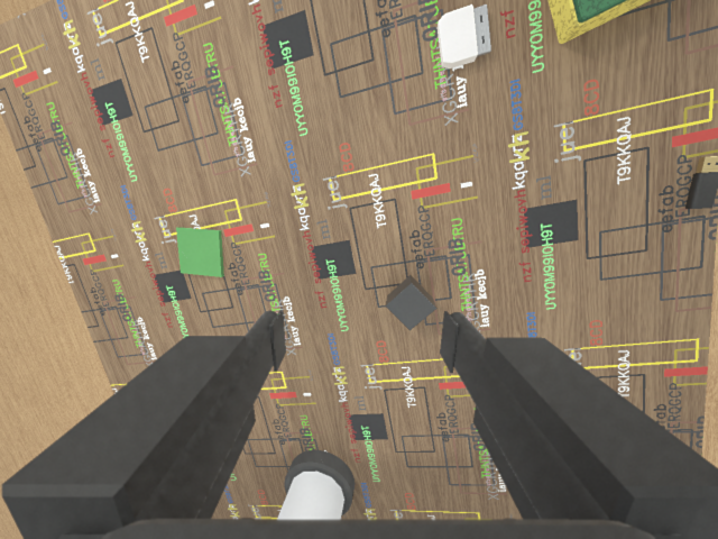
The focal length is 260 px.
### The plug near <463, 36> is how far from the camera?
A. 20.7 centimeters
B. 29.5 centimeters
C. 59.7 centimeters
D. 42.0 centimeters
A.

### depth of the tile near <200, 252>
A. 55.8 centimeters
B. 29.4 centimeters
B.

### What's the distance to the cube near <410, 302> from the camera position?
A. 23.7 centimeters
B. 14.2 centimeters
A.

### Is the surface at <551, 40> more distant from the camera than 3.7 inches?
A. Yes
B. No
A.

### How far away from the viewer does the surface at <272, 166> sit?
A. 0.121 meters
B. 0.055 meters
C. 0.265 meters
C.

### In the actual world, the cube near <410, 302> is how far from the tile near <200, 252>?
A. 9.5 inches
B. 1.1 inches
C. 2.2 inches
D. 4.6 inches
A.

